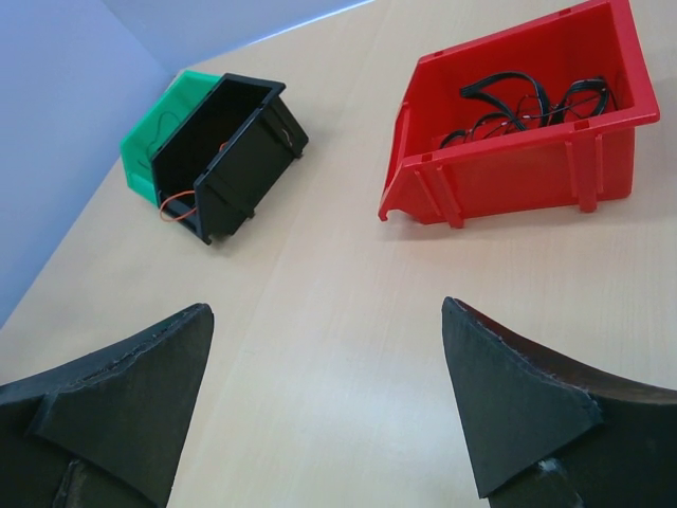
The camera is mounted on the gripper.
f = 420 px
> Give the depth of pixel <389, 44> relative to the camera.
50.5 centimeters
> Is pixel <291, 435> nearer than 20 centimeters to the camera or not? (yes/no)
No
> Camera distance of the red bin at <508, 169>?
26.8 centimeters
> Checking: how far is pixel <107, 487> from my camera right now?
8.2 centimeters
